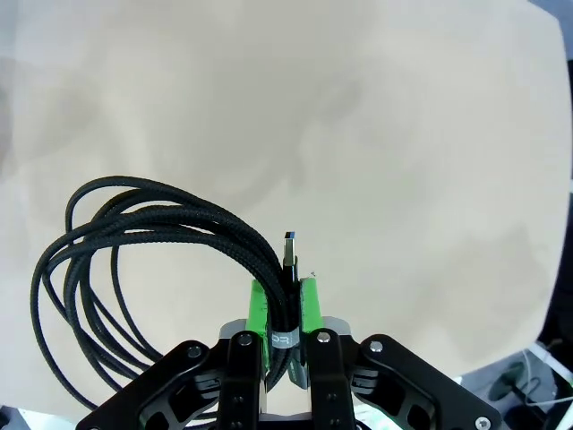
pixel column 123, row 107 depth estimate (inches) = 10.8
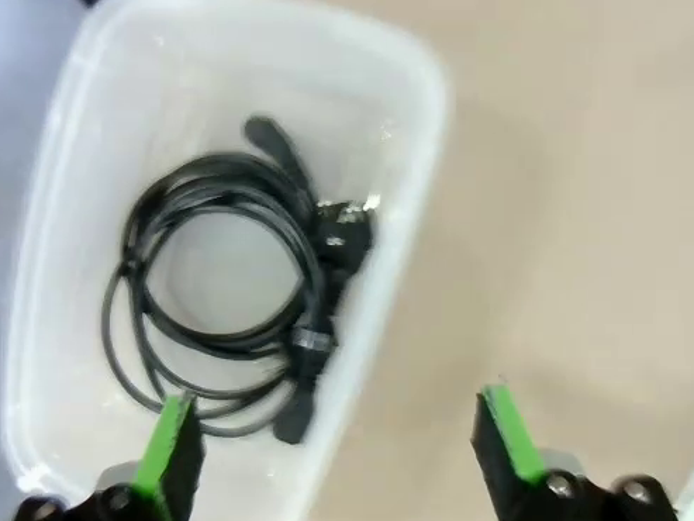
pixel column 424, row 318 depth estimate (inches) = 14.3
